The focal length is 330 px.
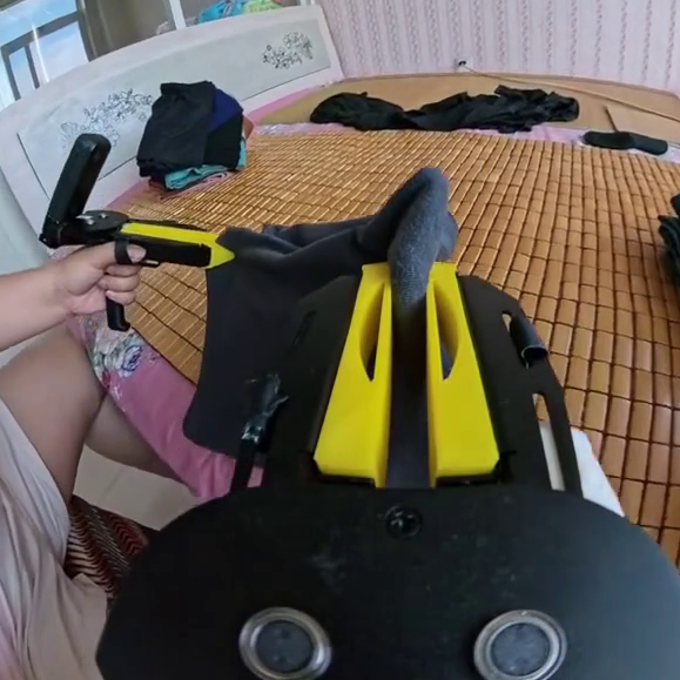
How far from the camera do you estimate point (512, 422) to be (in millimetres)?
65

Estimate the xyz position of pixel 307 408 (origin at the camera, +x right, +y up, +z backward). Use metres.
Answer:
(-0.008, -0.015, -0.075)

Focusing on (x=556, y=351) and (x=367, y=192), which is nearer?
(x=556, y=351)

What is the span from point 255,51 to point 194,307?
148.4cm

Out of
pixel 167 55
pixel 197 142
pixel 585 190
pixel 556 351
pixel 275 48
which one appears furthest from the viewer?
pixel 275 48

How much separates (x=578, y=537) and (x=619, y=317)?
35.5 cm

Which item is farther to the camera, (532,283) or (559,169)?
(559,169)

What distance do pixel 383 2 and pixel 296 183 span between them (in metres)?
1.509

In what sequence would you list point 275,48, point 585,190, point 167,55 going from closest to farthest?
point 585,190, point 167,55, point 275,48

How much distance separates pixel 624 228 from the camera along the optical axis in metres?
0.351

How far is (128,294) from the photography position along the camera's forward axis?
0.306 m

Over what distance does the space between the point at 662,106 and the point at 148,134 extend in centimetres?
172.5

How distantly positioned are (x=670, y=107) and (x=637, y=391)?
1.303 meters

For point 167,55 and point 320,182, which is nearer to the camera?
point 320,182

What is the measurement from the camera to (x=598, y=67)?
850mm

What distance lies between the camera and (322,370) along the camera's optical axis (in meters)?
0.082

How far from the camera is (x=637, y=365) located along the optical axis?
0.795ft

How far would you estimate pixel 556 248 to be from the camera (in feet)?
1.208

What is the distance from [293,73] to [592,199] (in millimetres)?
1656

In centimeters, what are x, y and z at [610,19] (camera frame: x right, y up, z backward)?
(115.5, 135.5, -63.9)

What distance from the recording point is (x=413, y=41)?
4.094ft

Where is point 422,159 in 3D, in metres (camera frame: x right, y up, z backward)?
(0.170, 0.384, -0.620)

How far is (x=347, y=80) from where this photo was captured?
1535 millimetres
